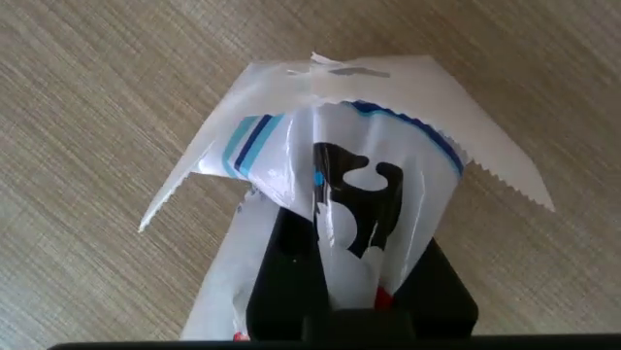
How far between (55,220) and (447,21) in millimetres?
216

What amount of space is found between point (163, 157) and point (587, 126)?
0.205 metres

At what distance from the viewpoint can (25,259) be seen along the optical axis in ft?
0.536

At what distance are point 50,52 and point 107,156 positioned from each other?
0.056 meters

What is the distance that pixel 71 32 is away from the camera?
152 mm

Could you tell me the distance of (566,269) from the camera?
155 mm

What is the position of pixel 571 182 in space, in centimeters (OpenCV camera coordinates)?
(12.6, 0.3, 15.1)

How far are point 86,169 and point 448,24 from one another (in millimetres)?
189

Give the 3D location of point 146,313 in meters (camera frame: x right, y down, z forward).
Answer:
(-0.085, 0.071, 0.164)

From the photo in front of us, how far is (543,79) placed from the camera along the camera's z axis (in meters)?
0.147

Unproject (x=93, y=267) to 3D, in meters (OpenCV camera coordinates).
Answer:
(-0.111, 0.047, 0.162)

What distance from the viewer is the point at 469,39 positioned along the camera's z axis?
14.6 centimetres

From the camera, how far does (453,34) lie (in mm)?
146

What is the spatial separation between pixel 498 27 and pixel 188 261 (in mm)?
187

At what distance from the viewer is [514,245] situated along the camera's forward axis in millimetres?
153

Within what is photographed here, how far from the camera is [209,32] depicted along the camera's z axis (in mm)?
150

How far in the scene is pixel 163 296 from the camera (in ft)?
0.533

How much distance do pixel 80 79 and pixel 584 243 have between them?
0.260 meters
